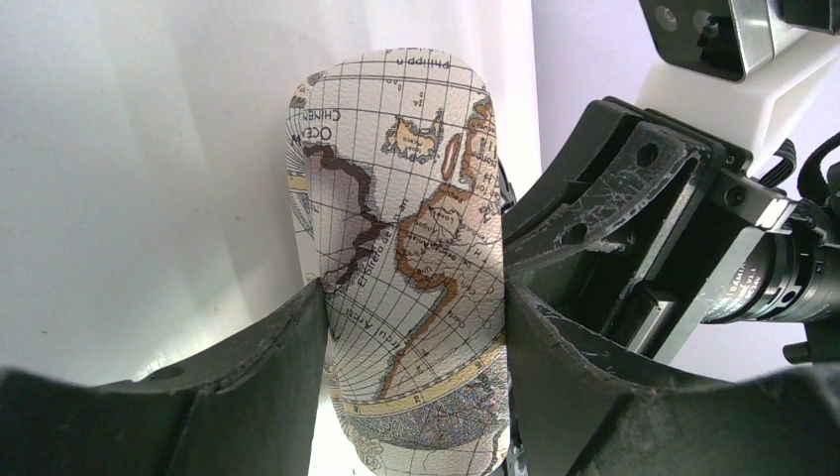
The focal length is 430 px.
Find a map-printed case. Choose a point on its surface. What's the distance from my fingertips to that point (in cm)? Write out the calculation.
Where the fingertips would meet: at (417, 291), depth: about 14.9 cm
Map-printed case: at (396, 178), depth: about 12.4 cm
Ahead = object depth - fingertip depth = 12.4 - 14.9 = -2.5 cm
Right of the fingertips: about -0.6 cm
Down from the fingertips: about -3.5 cm
Distance = sqrt(ahead^2 + right^2 + down^2) = sqrt((-2.5)^2 + (-0.6)^2 + (-3.5)^2) = 4.3 cm
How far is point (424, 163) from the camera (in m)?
0.124
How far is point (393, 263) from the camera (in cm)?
13.0
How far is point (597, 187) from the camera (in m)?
0.143
